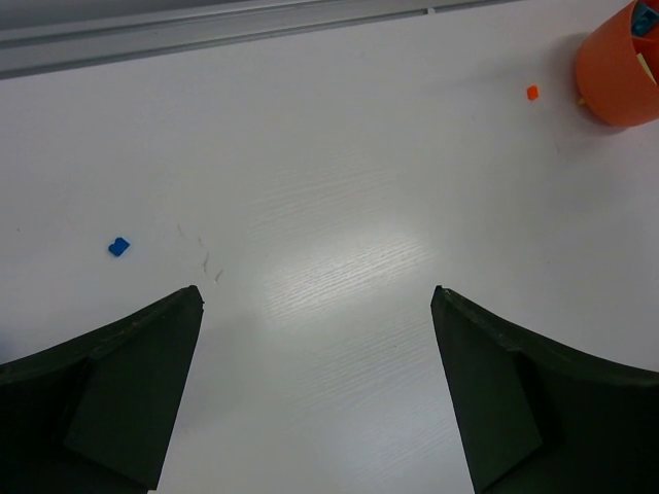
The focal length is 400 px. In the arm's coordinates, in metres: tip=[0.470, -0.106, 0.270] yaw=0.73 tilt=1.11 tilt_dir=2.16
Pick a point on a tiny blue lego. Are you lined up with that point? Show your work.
Tiny blue lego: at (122, 244)
Going straight down, the gripper lands at: (255, 324)
Offset right in the image ≈ -0.122 m
Offset up in the image ≈ 0.070 m
Image right, in the arm's axes = (cos(yaw), sin(yaw)) = (cos(0.73), sin(0.73)) = (0.745, 0.667)
Image up, in the arm's axes = (-sin(yaw), cos(yaw)) = (-0.667, 0.745)
Move = offset right × image right + offset up × image up = -0.122 × (0.745, 0.667) + 0.070 × (-0.667, 0.745) = (-0.138, -0.029) m
New position = tip + move = (0.470, -0.106) + (-0.138, -0.029) = (0.332, -0.135) m
Distance to move = √((-0.138)² + (-0.029)²) = 0.141 m
Lined up (within 0.02 m)? 0.141 ≥ 0.02, so no
